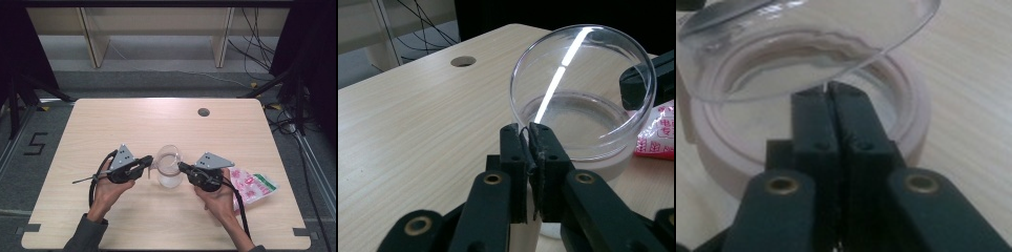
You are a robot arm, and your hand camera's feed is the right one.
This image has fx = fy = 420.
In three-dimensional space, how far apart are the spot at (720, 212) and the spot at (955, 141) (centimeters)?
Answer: approx. 13.9 cm
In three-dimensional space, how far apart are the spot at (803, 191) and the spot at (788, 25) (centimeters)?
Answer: approx. 5.9 cm
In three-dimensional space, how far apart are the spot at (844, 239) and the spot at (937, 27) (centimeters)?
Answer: approx. 28.6 cm
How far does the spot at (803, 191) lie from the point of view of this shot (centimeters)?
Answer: approx. 7.0 cm
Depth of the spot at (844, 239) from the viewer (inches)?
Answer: approx. 3.2 in
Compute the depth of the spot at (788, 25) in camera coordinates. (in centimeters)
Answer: approx. 11.3 cm
